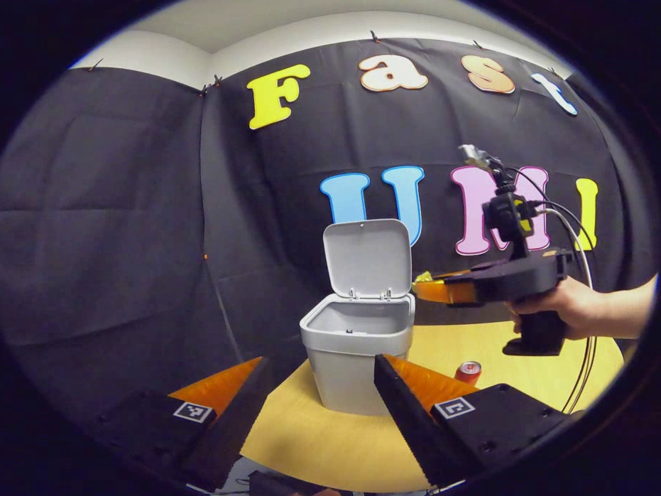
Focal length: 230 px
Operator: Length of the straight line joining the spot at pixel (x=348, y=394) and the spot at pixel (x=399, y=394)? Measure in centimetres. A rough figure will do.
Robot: ~40 centimetres
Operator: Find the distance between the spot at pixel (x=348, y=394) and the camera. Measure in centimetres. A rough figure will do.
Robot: ~39 centimetres
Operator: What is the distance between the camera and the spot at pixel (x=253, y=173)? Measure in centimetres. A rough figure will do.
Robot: ~78 centimetres
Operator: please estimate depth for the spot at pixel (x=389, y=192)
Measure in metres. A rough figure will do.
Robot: ~0.67 metres
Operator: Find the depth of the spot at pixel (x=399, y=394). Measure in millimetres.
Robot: ~87 millimetres
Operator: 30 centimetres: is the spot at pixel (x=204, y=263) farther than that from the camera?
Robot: Yes
